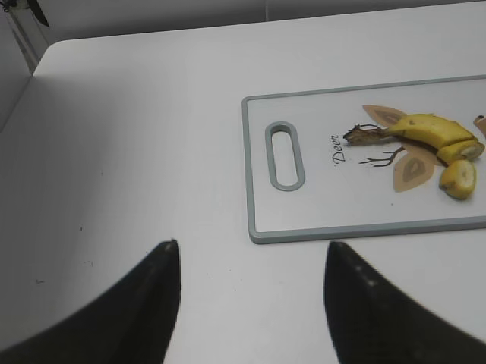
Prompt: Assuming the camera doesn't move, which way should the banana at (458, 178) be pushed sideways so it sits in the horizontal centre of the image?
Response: left

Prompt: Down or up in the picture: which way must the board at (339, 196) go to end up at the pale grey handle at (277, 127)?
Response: up

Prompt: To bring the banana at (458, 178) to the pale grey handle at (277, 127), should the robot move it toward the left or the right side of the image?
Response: left

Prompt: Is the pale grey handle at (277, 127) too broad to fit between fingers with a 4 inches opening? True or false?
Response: False

